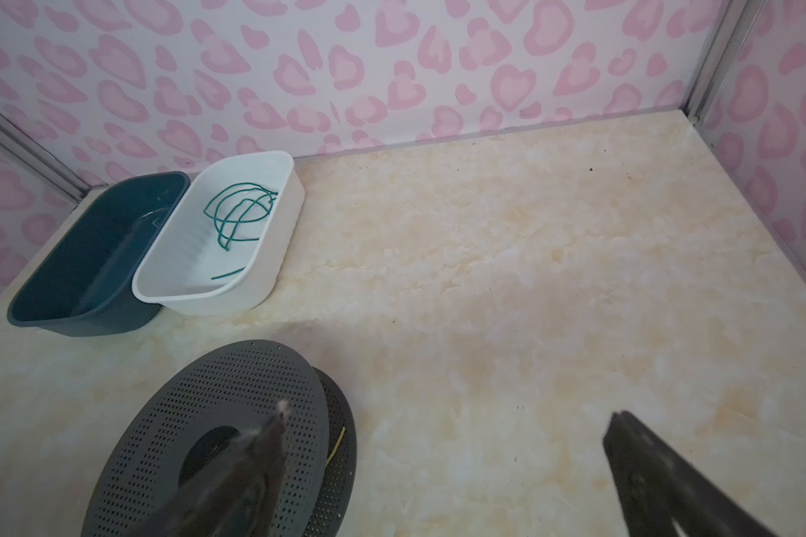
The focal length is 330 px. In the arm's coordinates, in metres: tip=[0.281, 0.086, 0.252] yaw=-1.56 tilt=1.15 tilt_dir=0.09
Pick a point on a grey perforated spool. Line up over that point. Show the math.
Grey perforated spool: at (226, 391)
Spot straight below the gripper: (491, 493)
Error right in the picture ≈ -0.233 m
Error up in the picture ≈ 0.074 m
Picture right, in the arm's axes = (cos(yaw), sin(yaw)) = (cos(-1.56), sin(-1.56)) = (0.011, -1.000)
Picture up, in the arm's axes = (-sin(yaw), cos(yaw)) = (1.000, 0.011)
Move = error right · picture right + error up · picture up = -0.233 · (0.011, -1.000) + 0.074 · (1.000, 0.011) = (0.071, 0.234) m
New position = tip + move = (0.281, 0.086) + (0.071, 0.234) = (0.352, 0.320) m
Length of the move = √(0.071² + 0.234²) = 0.245 m
Lined up to begin with (within 0.02 m)? 0.245 ≥ 0.02, so no
